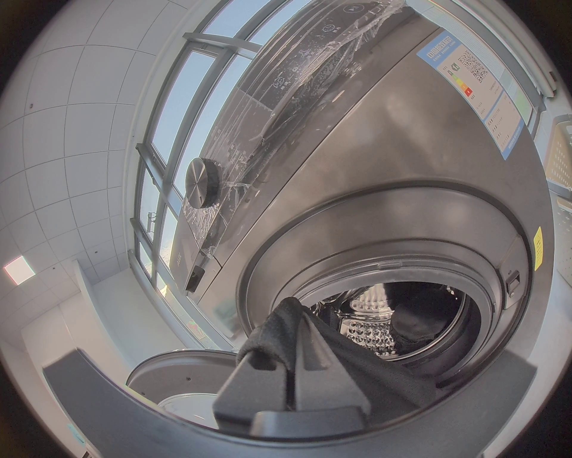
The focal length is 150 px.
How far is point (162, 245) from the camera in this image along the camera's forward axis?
1975 mm

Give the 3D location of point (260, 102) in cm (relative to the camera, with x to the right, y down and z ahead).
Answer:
(-2.3, -11.0, 11.2)

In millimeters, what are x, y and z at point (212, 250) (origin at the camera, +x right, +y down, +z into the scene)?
(-101, 31, 199)

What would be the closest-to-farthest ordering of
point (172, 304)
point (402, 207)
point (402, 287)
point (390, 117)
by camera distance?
1. point (390, 117)
2. point (402, 207)
3. point (402, 287)
4. point (172, 304)

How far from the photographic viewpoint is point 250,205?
152 millimetres

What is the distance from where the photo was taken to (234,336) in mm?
290

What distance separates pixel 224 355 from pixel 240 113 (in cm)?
37.2

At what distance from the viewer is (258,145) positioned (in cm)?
12.1

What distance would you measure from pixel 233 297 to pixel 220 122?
0.240 meters

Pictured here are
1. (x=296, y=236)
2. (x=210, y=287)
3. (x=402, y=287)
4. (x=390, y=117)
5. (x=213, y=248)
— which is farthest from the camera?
(x=402, y=287)

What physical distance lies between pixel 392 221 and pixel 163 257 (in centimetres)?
297.0

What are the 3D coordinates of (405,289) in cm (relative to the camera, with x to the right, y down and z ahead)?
(36.2, 18.6, 38.3)

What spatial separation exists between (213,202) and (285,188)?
87 mm

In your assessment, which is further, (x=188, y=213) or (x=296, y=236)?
(x=188, y=213)

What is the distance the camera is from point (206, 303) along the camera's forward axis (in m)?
0.278

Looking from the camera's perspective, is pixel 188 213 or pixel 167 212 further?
pixel 167 212

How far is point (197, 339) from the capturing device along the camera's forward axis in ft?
7.891

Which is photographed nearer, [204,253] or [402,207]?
[402,207]

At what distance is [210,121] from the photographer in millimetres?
1062

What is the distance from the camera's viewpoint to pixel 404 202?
4.07 inches

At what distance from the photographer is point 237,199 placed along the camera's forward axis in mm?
152

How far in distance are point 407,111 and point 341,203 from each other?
0.292 ft

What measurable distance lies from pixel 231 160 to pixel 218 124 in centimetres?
5.4
